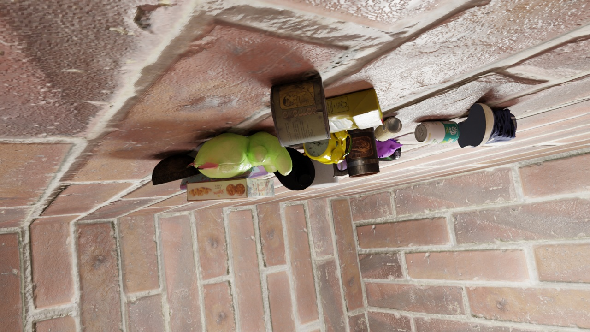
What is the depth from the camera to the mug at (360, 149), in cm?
101.6
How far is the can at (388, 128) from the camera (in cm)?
95.2
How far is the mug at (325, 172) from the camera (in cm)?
110.0
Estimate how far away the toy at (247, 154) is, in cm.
87.1
